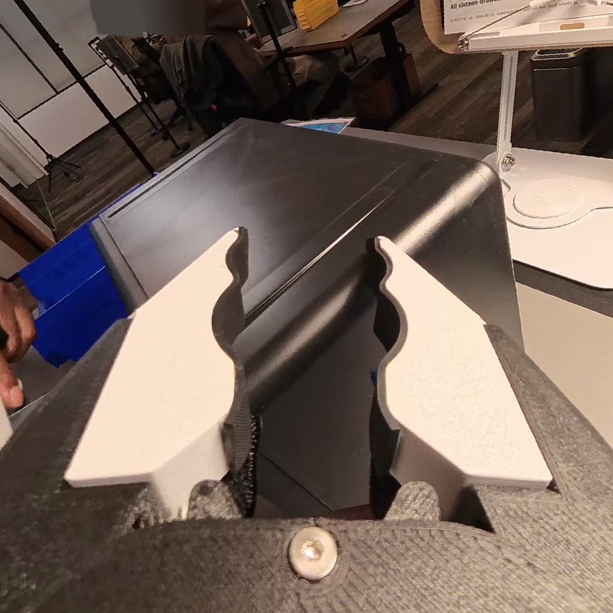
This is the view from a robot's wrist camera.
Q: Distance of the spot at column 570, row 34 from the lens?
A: 30.2 centimeters
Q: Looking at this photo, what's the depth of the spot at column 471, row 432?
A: 7.1 centimeters
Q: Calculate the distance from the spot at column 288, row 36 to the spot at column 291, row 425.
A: 315.1 centimeters
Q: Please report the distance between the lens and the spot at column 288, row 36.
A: 264.9 centimeters
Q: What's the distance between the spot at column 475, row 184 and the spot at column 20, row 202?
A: 452.1 centimeters
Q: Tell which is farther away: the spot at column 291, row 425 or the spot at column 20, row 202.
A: The spot at column 20, row 202
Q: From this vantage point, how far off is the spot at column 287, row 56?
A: 238.9 centimeters
